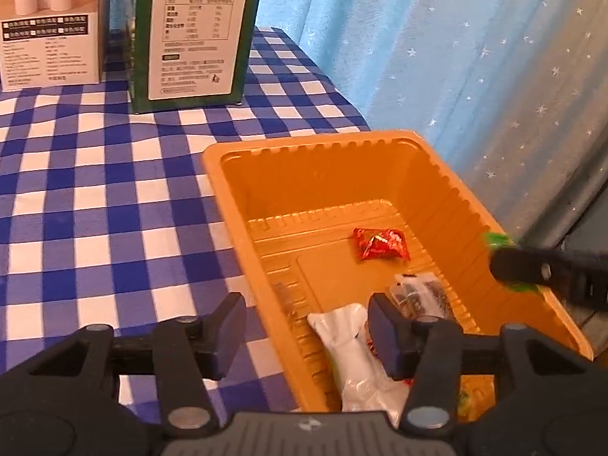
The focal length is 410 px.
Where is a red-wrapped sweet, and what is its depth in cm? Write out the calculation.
Position in the image: (380, 243)
Endpoints: (354, 244), (406, 244)
Size in pixels = 406 - 354 = 52 px
Physical size ≈ 4.6 cm
Distance from the camera = focal length × physical size / size in pixels = 410 × 4.6 / 52 = 36.3 cm
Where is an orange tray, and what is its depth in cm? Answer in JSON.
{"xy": [233, 207], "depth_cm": 26.2}
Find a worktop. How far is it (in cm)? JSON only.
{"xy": [47, 196], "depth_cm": 29.9}
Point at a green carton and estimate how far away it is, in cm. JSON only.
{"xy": [195, 21], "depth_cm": 36.2}
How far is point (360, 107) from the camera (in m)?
0.874
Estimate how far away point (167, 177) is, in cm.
35.1
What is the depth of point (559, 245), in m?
1.116
